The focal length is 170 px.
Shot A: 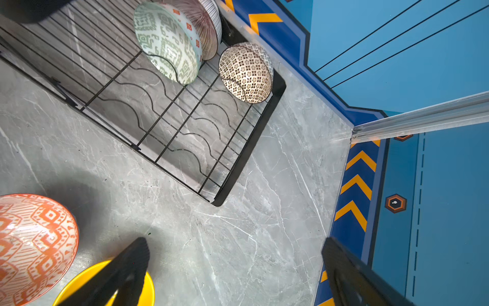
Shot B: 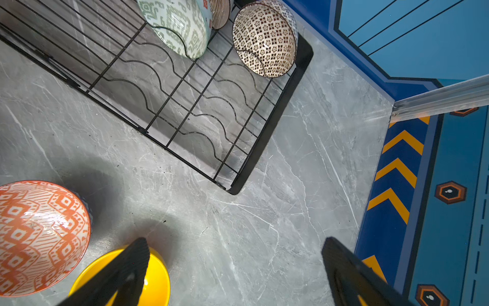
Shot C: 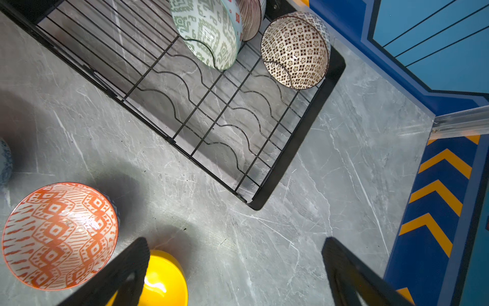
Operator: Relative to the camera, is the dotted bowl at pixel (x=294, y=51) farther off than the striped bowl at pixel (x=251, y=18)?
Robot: Yes.
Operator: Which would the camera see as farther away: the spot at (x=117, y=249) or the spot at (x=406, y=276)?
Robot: spot at (x=406, y=276)
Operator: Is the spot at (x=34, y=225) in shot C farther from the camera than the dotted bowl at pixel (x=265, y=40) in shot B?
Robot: No.
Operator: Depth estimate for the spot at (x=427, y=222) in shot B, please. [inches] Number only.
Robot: 14.3
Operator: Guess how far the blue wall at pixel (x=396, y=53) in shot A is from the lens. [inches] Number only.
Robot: 14.7
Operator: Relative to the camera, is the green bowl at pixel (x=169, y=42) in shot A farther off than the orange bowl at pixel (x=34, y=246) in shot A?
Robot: Yes.
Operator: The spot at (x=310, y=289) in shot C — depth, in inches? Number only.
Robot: 12.7
